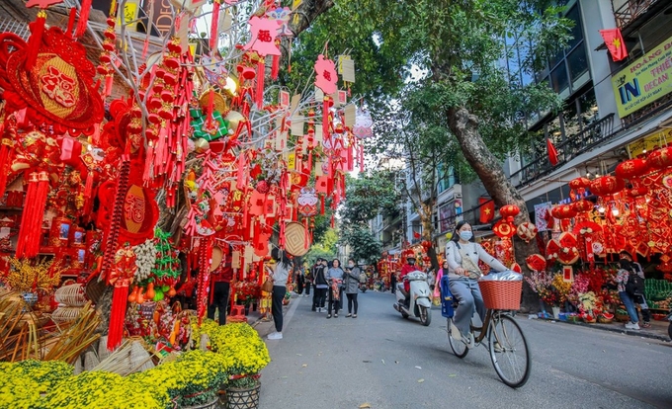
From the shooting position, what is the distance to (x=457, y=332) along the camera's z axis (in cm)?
504

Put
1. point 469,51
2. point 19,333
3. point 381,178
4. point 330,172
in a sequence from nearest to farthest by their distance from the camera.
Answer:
1. point 19,333
2. point 330,172
3. point 469,51
4. point 381,178

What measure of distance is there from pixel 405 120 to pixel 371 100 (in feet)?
18.9

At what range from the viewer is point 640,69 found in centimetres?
1005

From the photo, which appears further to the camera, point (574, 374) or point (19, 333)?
point (574, 374)

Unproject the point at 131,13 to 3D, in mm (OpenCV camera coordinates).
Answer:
(-3506, -3285, 6172)

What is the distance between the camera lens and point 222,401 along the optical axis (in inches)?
137

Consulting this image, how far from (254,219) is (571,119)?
1355 cm

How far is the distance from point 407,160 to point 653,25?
10975mm

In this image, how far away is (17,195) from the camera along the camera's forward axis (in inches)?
260

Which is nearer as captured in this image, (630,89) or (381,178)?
(630,89)

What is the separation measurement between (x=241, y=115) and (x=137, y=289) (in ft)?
8.02

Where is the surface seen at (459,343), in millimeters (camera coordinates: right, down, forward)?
(1814, 2047, 5297)

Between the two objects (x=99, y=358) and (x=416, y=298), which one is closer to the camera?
(x=99, y=358)

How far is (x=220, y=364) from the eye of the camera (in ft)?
10.1

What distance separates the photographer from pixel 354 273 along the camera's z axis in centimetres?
1075

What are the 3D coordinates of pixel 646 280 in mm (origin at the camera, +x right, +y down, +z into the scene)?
(9164, 2229, 10594)

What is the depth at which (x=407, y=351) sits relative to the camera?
582cm

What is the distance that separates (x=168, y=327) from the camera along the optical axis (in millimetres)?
4578

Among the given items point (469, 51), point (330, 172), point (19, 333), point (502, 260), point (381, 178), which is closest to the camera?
point (19, 333)

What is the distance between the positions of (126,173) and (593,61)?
1488 cm

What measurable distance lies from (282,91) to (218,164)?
95.0 inches

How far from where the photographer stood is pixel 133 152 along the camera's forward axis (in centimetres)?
382
